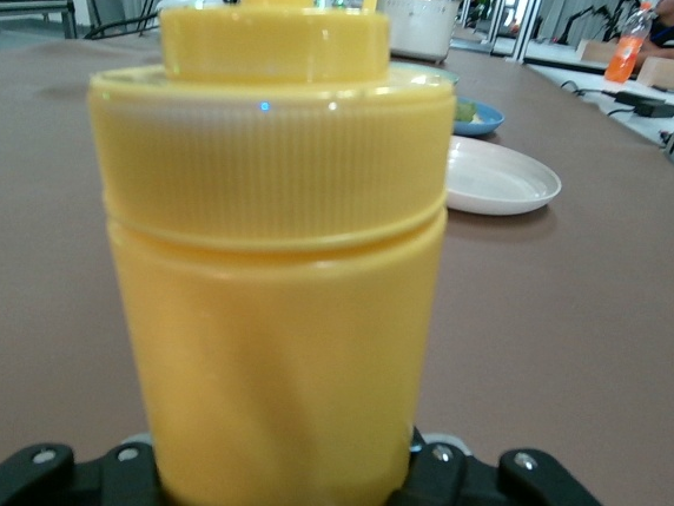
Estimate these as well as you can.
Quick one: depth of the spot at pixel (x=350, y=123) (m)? 0.060m
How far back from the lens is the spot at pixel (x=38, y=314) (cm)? 25.4cm
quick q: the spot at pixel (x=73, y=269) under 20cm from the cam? no
